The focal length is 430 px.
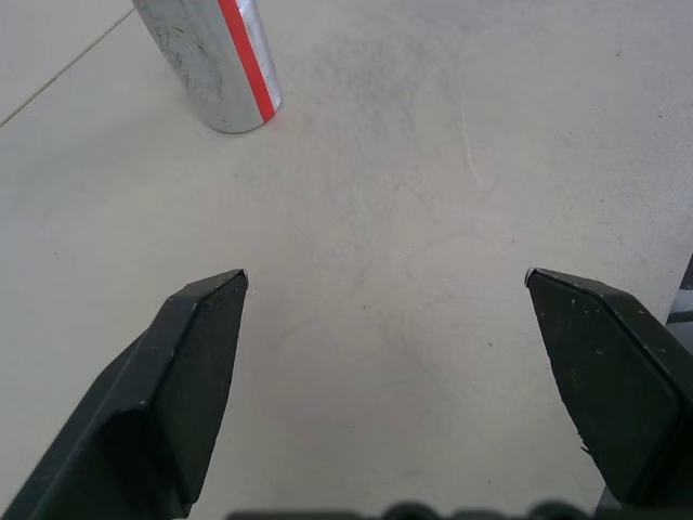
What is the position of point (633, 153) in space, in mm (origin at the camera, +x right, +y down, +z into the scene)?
(139, -53, 206)

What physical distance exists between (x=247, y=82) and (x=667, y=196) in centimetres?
20.9

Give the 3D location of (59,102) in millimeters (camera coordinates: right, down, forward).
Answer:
(-186, -103, 271)

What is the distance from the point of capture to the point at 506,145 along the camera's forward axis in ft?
0.710

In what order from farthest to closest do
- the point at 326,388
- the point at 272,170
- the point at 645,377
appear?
the point at 272,170
the point at 326,388
the point at 645,377

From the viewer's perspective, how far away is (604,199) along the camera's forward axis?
0.197 meters

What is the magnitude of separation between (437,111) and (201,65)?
4.84 inches

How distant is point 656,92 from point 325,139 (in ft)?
0.573

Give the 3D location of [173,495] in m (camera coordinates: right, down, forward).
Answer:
(-0.028, 0.037, 0.067)

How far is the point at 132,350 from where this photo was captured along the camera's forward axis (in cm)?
6.6

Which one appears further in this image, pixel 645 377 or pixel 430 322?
pixel 430 322

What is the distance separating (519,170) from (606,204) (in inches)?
1.66

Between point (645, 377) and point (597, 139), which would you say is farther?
point (597, 139)

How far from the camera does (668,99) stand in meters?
0.217

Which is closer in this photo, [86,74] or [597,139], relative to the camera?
[597,139]

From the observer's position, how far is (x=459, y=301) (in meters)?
0.181

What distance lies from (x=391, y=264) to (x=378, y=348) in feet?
0.128

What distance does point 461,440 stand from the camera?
0.152m

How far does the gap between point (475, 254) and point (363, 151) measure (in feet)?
0.265

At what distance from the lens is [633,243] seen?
0.186m

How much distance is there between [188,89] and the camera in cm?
22.3

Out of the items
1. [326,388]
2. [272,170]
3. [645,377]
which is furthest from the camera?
[272,170]

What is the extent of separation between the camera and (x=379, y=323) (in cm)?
18.0
